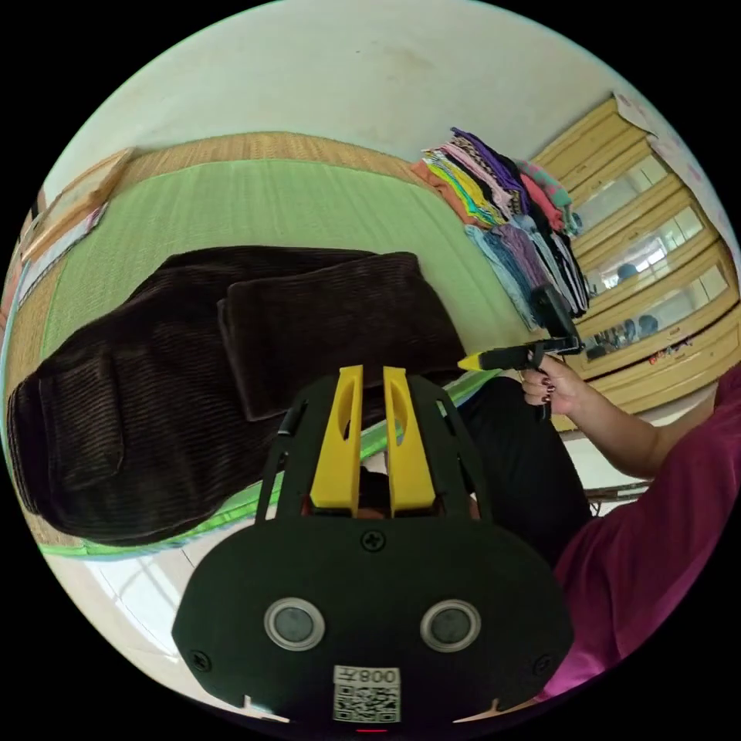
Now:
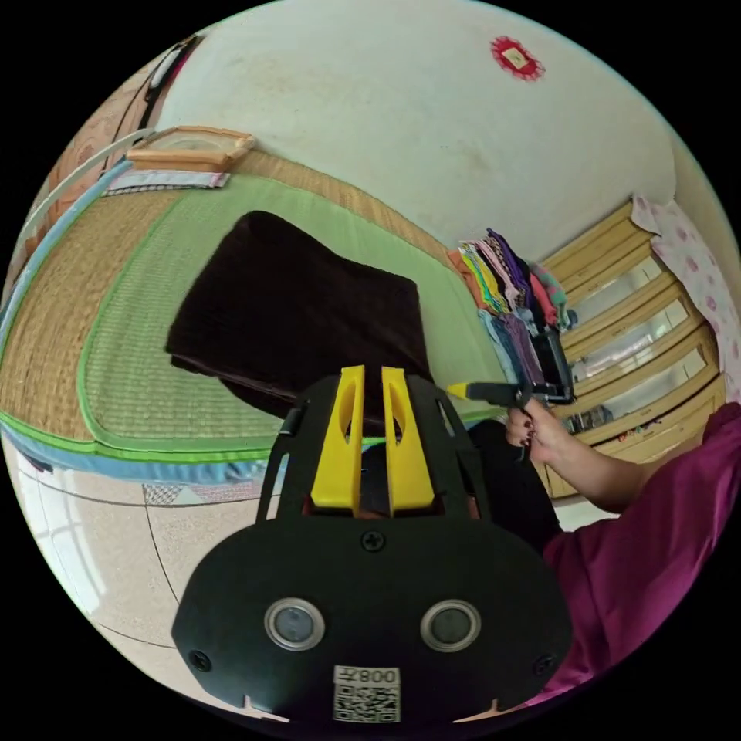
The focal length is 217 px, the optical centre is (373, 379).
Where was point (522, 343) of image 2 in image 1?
[528, 258]
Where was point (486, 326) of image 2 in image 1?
[478, 244]
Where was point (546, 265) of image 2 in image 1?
[538, 162]
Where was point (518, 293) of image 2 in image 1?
[510, 197]
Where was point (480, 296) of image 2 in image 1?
[463, 208]
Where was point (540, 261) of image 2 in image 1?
[530, 158]
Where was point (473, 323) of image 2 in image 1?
[462, 249]
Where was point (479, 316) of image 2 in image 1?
[467, 234]
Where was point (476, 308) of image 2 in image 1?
[461, 224]
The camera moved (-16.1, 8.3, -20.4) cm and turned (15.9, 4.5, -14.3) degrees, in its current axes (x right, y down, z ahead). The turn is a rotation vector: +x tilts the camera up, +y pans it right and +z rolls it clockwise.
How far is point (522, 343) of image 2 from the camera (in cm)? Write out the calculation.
Match in image 1: (528, 258)
Lens distortion: too large to triangulate
Estimated depth ≈ 107.1 cm
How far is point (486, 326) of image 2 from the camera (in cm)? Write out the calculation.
Match in image 1: (478, 244)
Lens distortion: too large to triangulate
Estimated depth ≈ 117.4 cm
